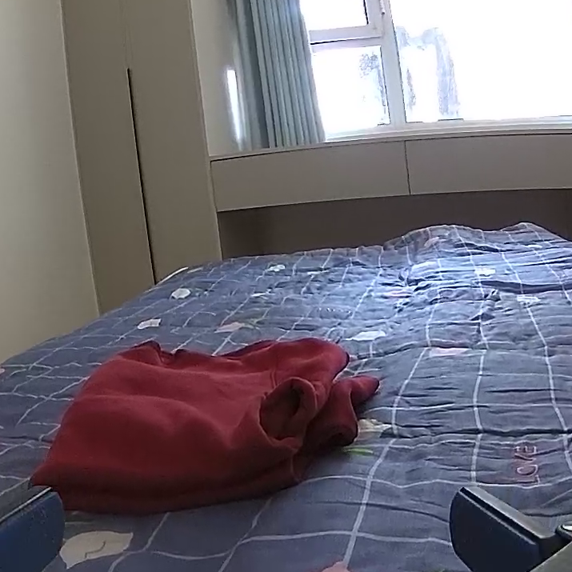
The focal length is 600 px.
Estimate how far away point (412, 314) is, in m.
0.842
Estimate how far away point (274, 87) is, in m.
2.377
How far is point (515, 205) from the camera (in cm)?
195.9
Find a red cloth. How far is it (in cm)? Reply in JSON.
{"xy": [180, 430], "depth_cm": 40.7}
